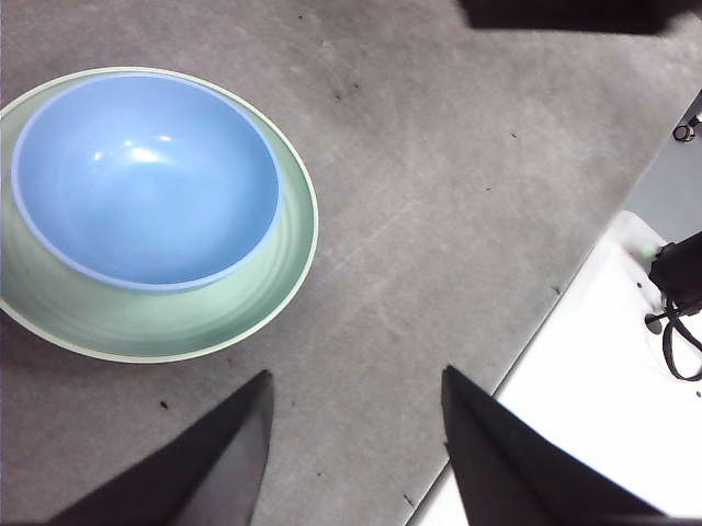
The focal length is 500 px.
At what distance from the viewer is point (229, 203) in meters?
0.305

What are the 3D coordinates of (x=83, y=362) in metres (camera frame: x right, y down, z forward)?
(-0.152, 0.055, 0.277)

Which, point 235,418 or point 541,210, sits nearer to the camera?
point 235,418

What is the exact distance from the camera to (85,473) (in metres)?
0.256

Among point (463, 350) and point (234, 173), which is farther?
point (463, 350)

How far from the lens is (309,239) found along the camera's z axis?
1.029 ft

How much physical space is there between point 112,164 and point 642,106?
1.938ft

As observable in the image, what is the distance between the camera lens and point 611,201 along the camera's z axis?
50.8 centimetres

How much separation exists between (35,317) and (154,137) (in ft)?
0.394

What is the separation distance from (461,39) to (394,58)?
3.85 inches

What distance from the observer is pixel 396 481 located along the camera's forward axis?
0.315 m

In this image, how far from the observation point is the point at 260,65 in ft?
1.327

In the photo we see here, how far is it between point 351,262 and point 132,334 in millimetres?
162

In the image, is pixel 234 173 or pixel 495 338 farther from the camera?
pixel 495 338

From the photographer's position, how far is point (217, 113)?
0.969ft

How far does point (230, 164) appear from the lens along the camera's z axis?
306 mm

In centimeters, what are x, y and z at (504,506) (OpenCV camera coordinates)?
(2.4, 4.0, 8.3)

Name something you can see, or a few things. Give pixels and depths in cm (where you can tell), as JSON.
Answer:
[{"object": "black cable", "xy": [668, 343]}, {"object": "bowl", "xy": [143, 175], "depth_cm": 29.8}]
